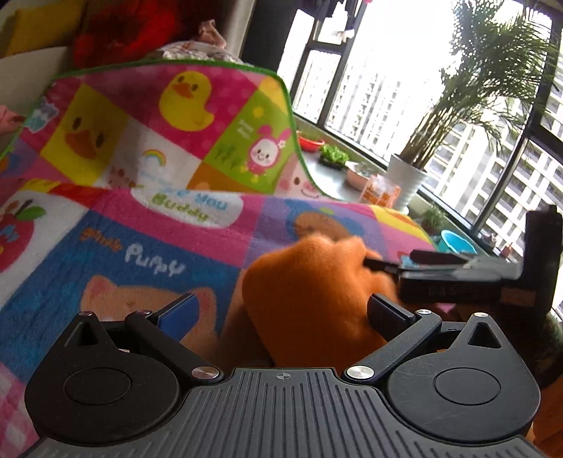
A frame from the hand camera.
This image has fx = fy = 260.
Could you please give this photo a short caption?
Orange fabric on a colourful patterned mat
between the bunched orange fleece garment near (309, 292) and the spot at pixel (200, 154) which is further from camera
the spot at pixel (200, 154)
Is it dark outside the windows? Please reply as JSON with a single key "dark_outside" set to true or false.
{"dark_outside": false}
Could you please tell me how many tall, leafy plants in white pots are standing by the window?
There is one tall, leafy plant in a white pot by the window.
